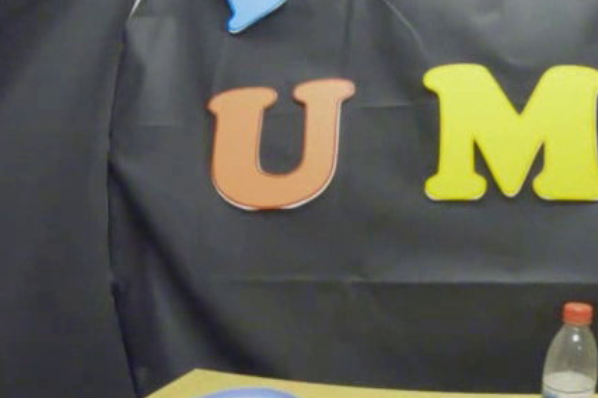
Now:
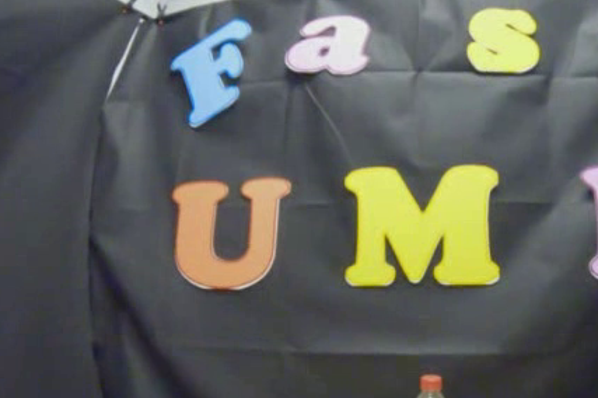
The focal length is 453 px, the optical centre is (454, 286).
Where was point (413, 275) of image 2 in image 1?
[509, 187]
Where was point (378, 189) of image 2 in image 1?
[465, 88]
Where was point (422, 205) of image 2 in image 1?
[518, 106]
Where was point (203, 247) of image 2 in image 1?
[246, 160]
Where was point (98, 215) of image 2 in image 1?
[119, 136]
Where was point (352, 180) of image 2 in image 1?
[432, 78]
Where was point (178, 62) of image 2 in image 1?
out of view
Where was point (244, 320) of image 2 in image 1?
[296, 245]
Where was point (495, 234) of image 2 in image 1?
out of view
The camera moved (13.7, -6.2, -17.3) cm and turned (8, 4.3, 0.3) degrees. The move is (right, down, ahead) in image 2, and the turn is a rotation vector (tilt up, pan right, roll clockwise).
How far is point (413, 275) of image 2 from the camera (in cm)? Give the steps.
In image 1: (509, 187)
Lens distortion: too large to triangulate
Depth ≈ 104.5 cm
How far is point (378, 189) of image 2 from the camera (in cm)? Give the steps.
In image 1: (465, 88)
Lens distortion: too large to triangulate
Depth ≈ 103.9 cm
